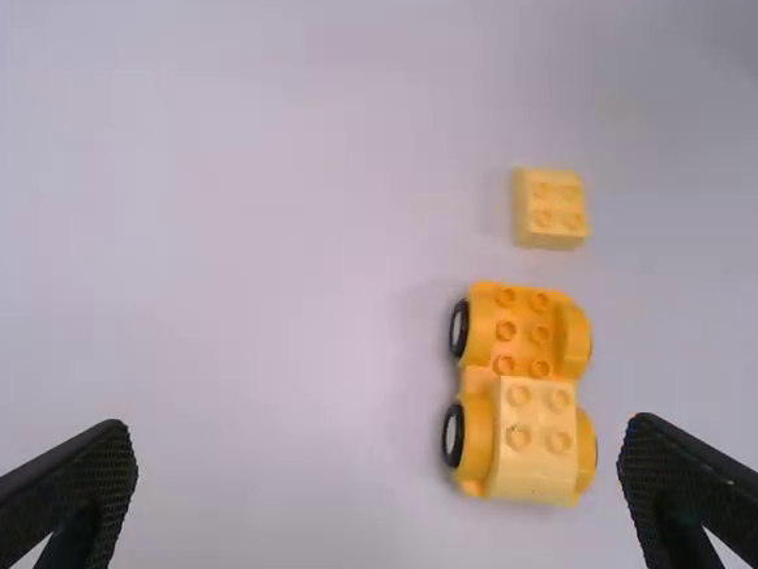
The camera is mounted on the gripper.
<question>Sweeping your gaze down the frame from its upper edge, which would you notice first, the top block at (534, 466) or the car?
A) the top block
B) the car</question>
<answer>B) the car</answer>
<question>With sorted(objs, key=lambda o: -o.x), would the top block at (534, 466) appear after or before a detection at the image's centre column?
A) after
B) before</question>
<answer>B) before</answer>
